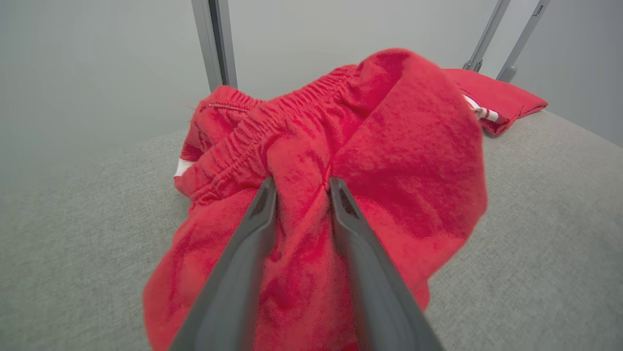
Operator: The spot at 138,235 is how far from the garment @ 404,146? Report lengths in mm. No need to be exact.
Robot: ~185mm
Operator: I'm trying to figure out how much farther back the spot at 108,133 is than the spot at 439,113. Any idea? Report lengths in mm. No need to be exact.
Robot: ~367mm
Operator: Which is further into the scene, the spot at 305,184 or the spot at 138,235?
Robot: The spot at 138,235
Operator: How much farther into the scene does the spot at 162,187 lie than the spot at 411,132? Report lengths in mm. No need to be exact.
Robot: ~93mm
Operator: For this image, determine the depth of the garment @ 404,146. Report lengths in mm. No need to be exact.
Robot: ~110mm
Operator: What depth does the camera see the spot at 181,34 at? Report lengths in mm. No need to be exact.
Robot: ~440mm
